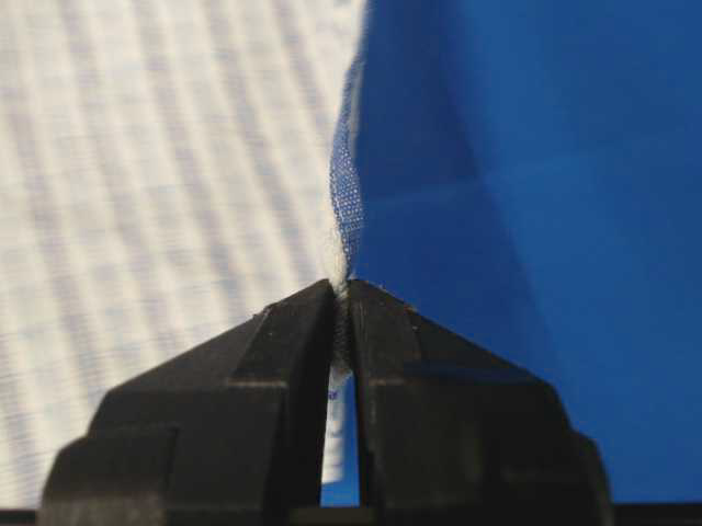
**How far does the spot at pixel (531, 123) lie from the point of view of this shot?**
11.2 in.

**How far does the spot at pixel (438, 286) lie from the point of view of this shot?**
10.2 in.

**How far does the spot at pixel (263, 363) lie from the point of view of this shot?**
3.7 in.

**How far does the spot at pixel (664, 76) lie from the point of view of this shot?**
11.8 in.

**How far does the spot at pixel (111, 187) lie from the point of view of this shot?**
10.1 in.

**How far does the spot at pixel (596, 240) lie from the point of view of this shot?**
10.7 in.

